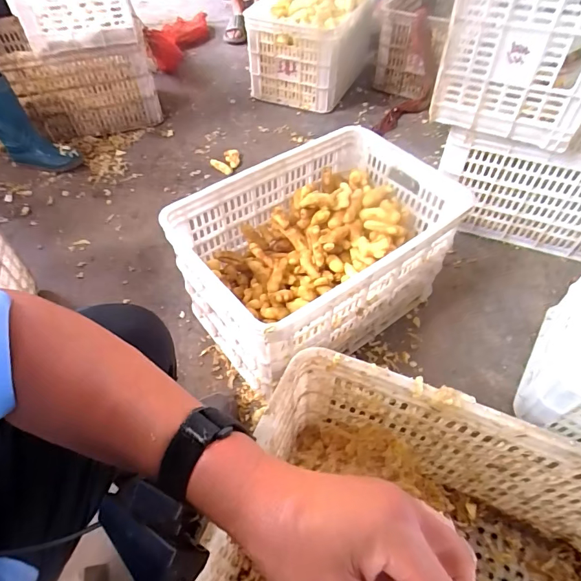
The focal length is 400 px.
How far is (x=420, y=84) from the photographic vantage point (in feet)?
4.965

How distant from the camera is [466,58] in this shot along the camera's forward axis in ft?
2.584

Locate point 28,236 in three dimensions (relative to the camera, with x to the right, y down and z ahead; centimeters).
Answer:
(-73.7, -15.2, 112.6)

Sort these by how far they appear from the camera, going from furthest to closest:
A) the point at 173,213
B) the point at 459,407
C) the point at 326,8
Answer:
the point at 326,8, the point at 173,213, the point at 459,407

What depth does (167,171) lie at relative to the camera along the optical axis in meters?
1.320

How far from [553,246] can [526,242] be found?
0.062 metres

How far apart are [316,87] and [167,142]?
57.4cm

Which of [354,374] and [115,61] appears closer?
[354,374]

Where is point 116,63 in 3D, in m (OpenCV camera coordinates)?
(-0.576, -0.751, 1.324)

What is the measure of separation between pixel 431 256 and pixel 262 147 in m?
0.848

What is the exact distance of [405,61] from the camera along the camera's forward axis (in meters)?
1.516

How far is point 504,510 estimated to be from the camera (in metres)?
0.661

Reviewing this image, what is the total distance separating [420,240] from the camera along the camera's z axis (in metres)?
0.695

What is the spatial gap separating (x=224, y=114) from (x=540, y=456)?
4.868 ft

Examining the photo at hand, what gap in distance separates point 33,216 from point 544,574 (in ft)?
4.717

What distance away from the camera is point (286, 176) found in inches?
35.30

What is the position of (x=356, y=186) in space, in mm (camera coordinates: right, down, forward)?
(160, -250, 967)

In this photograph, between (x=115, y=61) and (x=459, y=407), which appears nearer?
(x=459, y=407)

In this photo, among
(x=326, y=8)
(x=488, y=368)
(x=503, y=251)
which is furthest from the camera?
(x=326, y=8)

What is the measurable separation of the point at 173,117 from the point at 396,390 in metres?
1.419

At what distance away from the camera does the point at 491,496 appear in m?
0.651

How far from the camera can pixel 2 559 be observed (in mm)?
311

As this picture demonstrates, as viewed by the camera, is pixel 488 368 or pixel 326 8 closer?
pixel 488 368
